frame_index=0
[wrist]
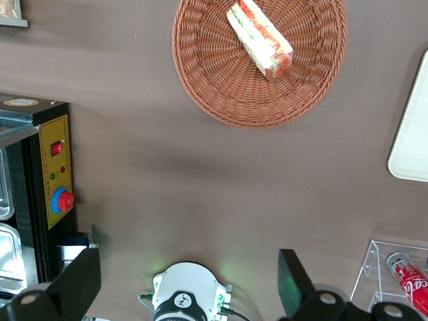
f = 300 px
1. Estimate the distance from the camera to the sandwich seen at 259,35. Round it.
around 18 inches
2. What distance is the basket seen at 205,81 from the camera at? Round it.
around 23 inches
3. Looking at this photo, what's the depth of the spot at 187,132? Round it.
around 25 inches
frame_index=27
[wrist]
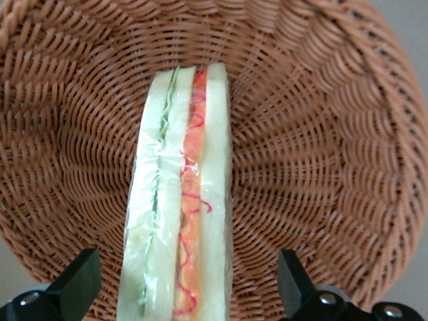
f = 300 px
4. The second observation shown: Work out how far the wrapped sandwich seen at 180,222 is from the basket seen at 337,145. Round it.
around 5 inches
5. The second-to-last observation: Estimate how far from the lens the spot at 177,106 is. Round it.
around 24 inches
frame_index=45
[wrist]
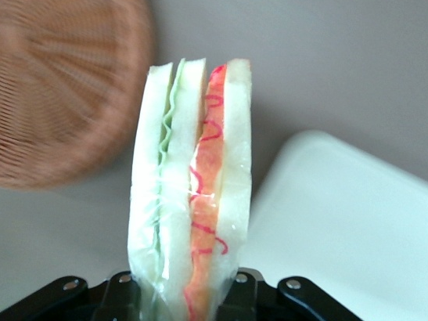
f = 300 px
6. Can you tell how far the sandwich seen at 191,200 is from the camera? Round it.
around 4 inches
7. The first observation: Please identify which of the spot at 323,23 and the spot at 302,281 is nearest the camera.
the spot at 302,281
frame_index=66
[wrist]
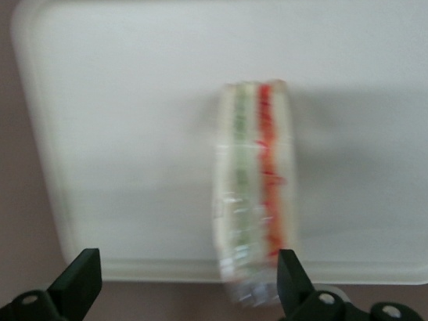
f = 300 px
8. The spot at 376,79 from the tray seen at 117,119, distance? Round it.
around 8 inches
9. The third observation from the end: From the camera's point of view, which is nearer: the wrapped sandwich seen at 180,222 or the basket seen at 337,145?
the wrapped sandwich
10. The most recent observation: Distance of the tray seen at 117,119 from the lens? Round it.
around 10 inches
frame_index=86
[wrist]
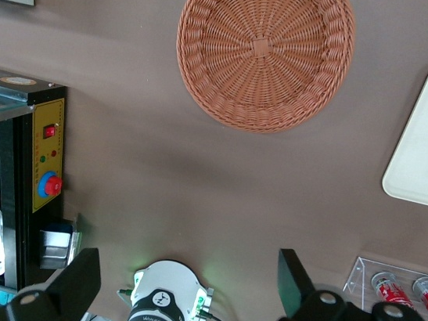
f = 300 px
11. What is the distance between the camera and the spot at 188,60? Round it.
around 21 inches
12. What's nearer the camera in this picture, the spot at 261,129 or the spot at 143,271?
the spot at 261,129
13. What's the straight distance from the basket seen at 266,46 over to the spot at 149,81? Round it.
around 9 inches
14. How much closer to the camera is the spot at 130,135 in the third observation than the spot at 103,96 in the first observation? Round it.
13 inches
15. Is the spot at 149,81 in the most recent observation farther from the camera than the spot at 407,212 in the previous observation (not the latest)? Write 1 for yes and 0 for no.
1
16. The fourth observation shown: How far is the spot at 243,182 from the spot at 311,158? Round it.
around 4 inches
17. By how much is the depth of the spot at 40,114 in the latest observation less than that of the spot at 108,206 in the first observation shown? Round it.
7 inches
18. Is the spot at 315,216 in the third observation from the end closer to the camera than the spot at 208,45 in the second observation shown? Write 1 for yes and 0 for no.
0
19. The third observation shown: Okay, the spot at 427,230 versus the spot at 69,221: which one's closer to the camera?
the spot at 427,230
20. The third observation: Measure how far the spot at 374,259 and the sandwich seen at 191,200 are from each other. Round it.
around 12 inches
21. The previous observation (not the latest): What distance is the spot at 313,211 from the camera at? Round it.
around 11 inches
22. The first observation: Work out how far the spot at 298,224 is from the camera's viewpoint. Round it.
around 27 inches
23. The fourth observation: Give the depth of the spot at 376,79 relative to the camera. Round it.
around 9 inches
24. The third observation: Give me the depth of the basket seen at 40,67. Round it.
around 12 inches
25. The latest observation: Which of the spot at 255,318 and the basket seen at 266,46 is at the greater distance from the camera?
the spot at 255,318
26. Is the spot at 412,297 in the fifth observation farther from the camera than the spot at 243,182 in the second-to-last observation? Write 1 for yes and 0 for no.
1
